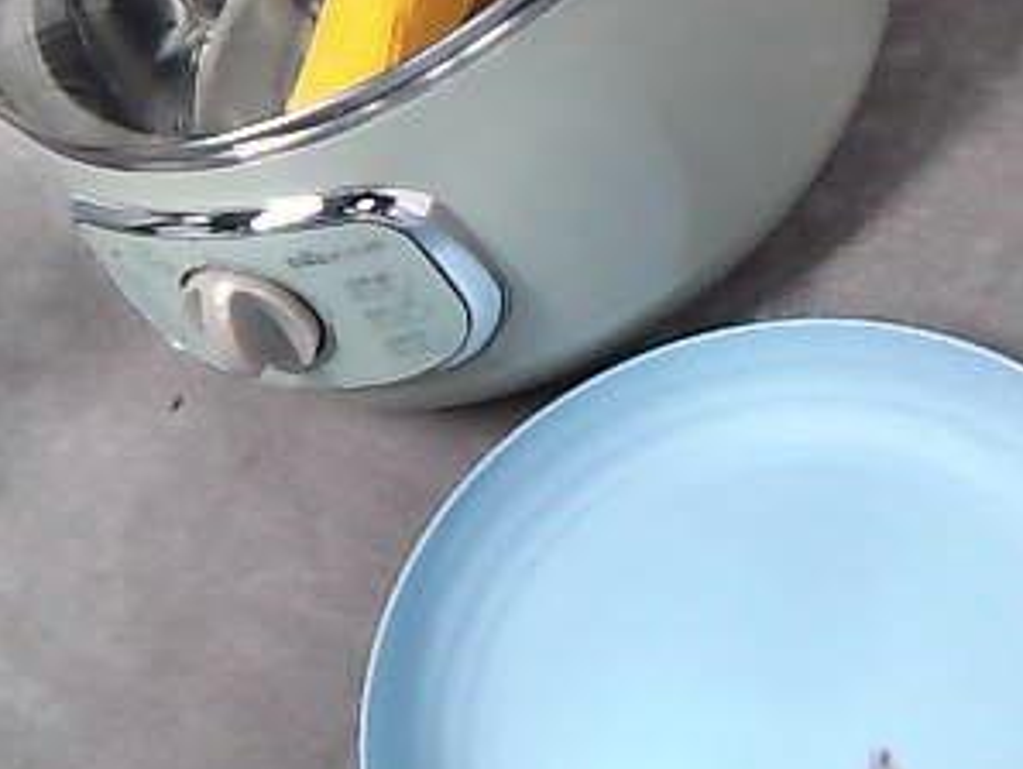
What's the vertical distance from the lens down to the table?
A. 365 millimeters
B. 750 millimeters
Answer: A.
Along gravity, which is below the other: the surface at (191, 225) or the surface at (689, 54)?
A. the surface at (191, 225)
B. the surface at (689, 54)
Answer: B.
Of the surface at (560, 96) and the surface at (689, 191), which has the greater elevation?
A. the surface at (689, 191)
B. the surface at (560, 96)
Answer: B.
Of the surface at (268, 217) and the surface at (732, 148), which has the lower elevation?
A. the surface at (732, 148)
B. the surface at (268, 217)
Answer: A.
